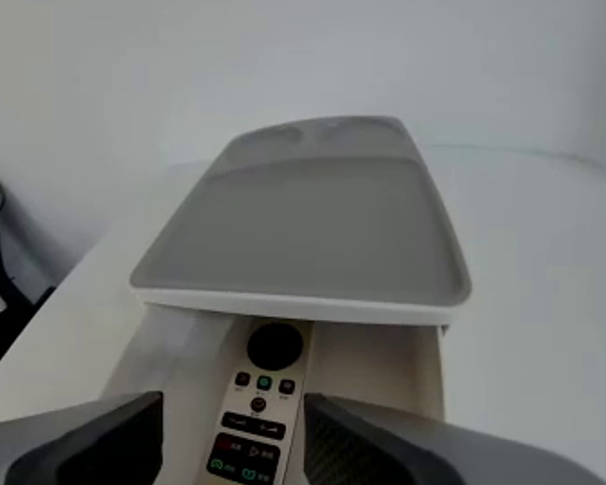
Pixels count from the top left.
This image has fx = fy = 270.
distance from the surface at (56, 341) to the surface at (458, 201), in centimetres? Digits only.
50.2
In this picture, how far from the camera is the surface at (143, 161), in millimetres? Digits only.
528
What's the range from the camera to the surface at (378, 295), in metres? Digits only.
0.130
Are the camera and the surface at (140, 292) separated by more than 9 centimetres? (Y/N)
Y
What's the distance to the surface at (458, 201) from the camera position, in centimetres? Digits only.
32.9
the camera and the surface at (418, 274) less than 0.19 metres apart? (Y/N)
Y
